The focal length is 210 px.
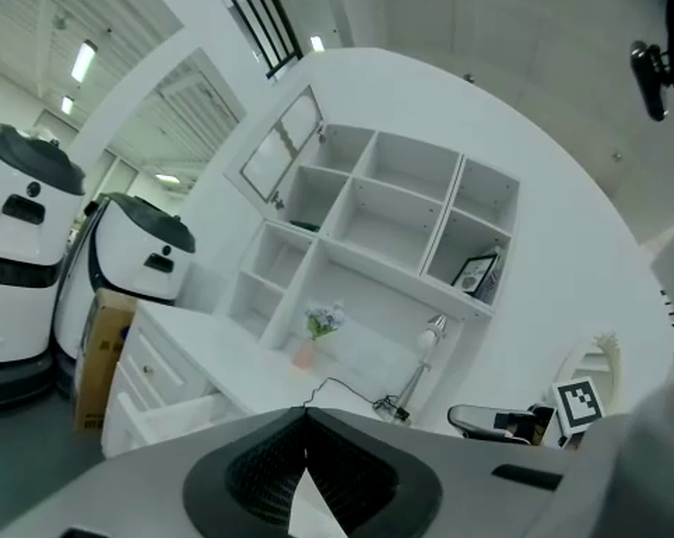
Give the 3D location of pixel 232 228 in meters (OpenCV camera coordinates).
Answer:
(-0.651, -0.275, 1.247)

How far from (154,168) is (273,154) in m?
5.313

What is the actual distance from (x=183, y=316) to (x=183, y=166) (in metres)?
4.466

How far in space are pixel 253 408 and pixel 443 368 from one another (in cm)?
77.7

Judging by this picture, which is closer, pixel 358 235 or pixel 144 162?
pixel 358 235

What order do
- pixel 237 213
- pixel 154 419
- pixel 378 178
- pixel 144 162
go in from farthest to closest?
pixel 144 162 → pixel 237 213 → pixel 378 178 → pixel 154 419

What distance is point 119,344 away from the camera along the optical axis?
0.493m

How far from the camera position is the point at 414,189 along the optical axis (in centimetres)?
108.7

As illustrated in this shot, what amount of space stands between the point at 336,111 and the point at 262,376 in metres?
1.750

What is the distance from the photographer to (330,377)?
82.5cm

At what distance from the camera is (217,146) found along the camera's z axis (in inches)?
102.20

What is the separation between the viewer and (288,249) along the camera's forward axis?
1.097m

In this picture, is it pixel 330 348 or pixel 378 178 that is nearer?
pixel 330 348

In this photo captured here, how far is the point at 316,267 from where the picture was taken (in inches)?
36.28

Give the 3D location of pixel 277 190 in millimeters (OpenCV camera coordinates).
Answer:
(-255, -355, 905)

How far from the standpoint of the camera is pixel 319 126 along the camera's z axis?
3.253 feet

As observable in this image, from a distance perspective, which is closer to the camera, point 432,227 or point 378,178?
point 432,227

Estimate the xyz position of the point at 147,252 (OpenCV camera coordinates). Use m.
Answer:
(-0.845, -0.108, 0.738)

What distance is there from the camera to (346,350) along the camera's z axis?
2.950ft

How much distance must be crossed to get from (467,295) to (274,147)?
900 millimetres

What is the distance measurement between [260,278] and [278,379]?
42.3 cm

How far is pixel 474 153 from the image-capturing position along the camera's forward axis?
3.688 ft

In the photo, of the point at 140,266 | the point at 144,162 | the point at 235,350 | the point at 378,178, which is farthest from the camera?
the point at 144,162
